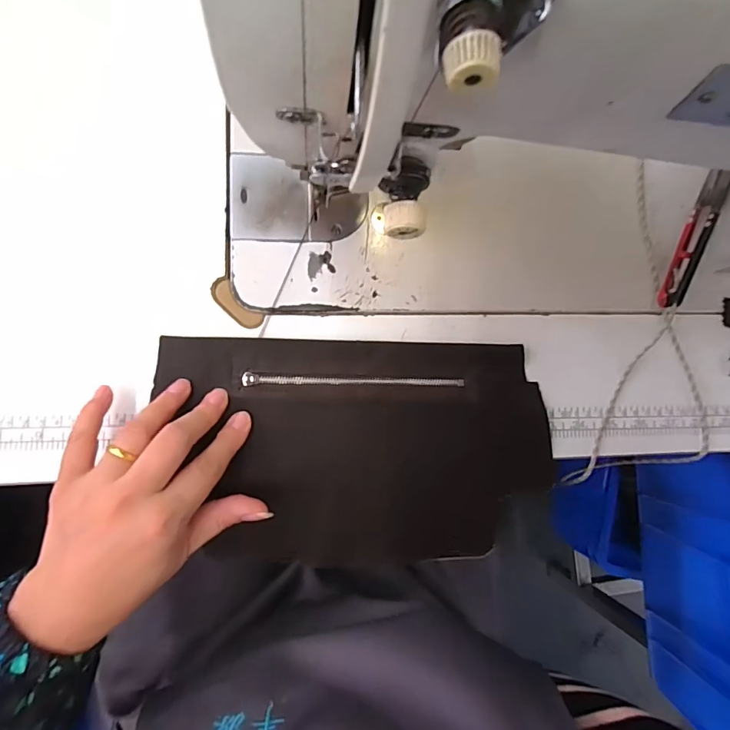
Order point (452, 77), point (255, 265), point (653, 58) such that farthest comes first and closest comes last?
point (255, 265) > point (653, 58) > point (452, 77)

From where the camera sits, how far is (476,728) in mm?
240

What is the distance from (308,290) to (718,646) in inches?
22.81

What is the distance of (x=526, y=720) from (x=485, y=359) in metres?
0.22

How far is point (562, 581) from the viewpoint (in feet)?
3.50

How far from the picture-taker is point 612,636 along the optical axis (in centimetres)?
104.1

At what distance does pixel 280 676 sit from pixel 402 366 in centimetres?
21.7

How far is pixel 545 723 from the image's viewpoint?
235mm

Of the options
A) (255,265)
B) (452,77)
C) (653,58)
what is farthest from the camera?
(255,265)

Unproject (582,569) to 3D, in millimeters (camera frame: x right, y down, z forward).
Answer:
(465, 438, 944)

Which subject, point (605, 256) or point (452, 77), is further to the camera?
point (605, 256)

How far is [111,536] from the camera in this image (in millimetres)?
241

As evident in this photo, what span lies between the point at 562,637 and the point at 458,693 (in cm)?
97.9

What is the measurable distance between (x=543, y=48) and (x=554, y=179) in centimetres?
23.8

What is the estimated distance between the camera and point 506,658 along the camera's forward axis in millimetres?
300

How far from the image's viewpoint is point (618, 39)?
137 mm

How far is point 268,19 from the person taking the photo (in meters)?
0.13

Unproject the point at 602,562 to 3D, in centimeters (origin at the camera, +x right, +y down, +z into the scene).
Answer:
(41.0, 34.1, 76.1)

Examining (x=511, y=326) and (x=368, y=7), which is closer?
(x=368, y=7)

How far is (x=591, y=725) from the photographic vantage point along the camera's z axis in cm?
25.3

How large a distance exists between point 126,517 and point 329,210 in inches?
9.40

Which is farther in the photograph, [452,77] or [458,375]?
[458,375]

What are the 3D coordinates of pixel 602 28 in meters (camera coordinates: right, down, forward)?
(0.072, -0.102, 0.133)
